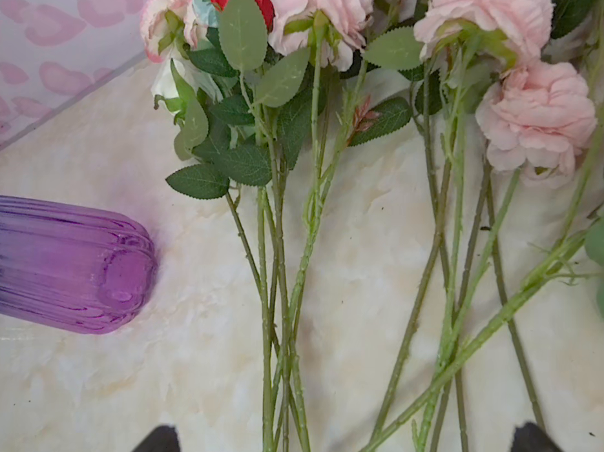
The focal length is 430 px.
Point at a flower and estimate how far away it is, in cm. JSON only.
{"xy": [535, 110], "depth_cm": 24.2}
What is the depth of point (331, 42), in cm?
32.3
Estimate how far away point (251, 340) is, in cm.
34.8
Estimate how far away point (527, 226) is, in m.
0.282
